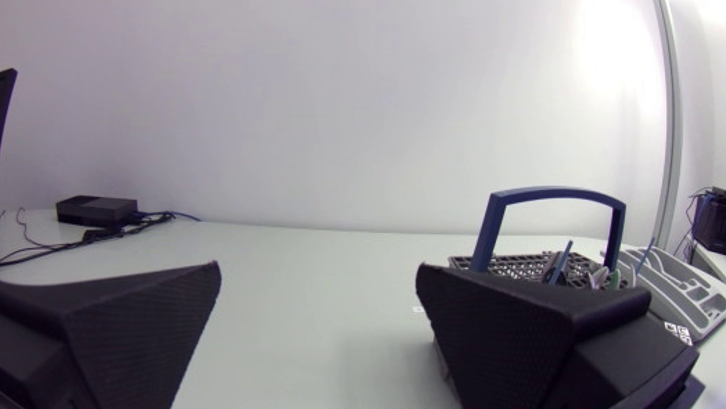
farthest of point (392, 155) and the basket near (518, 262)	point (392, 155)
distant one of point (348, 290), point (153, 35)	point (153, 35)
point (265, 179) distance from viewpoint	76.3 cm
the basket near (518, 262)–point (153, 35) distance	95.8 cm
estimated 3D distance, point (392, 155) to point (435, 14)	40.2 cm
point (252, 20) z-depth	65.6 cm
